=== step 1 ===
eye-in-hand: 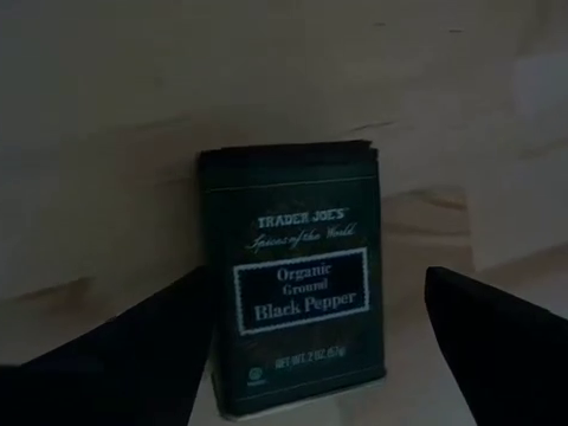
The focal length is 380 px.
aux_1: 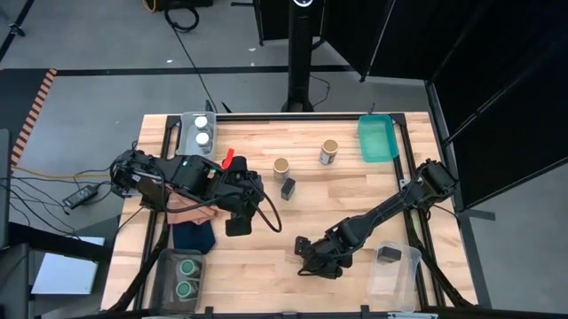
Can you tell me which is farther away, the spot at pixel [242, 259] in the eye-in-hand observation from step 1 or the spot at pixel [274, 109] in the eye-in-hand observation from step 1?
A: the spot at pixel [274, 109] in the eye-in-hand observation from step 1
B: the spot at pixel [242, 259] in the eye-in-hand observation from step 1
A
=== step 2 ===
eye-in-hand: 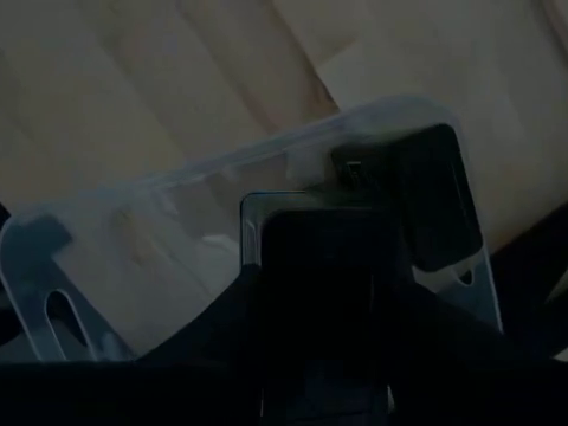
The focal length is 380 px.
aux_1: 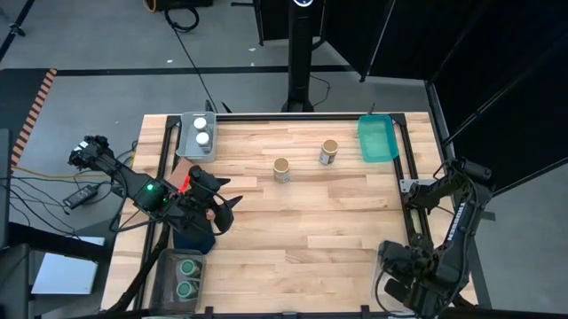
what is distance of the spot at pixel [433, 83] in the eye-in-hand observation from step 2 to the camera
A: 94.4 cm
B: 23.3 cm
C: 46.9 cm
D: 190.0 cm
B
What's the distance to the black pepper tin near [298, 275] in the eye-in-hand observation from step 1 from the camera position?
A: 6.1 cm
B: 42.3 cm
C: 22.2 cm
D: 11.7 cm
D
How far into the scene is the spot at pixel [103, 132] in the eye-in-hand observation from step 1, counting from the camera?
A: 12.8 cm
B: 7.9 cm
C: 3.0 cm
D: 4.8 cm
A
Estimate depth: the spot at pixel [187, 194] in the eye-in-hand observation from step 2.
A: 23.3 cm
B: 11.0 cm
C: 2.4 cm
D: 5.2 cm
A
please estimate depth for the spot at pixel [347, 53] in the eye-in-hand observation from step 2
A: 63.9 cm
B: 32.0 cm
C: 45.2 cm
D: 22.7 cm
D
